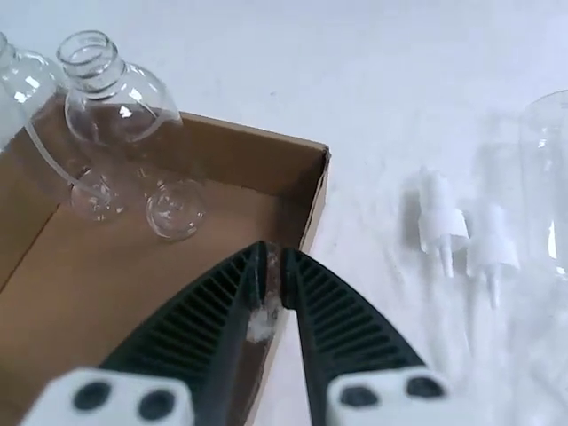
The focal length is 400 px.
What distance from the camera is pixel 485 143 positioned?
0.244m

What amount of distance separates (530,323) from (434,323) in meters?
0.044

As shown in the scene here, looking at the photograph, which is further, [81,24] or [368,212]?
[81,24]

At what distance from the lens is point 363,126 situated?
0.850 ft

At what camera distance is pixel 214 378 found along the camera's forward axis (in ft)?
0.286

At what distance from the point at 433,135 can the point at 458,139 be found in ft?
0.048

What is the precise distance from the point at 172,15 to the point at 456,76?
0.228 metres

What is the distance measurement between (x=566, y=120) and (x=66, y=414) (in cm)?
29.2

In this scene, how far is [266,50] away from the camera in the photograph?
0.304 m

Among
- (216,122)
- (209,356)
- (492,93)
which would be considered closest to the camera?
(209,356)

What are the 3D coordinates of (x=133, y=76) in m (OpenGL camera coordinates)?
(-0.054, 0.049, -0.150)

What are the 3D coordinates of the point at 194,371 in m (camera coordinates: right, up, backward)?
(-0.017, -0.034, -0.085)

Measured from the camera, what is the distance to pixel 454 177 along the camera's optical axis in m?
0.234

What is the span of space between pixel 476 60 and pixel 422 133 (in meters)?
0.077

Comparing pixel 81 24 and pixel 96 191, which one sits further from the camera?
pixel 81 24

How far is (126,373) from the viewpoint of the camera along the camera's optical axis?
0.268 ft

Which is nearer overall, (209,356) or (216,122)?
(209,356)

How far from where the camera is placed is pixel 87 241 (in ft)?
0.759

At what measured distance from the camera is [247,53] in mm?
304

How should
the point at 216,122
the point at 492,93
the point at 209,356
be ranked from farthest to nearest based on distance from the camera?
the point at 492,93, the point at 216,122, the point at 209,356

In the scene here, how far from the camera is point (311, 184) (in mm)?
210

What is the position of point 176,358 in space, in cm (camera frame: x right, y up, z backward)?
(-2.2, -3.2, -8.7)
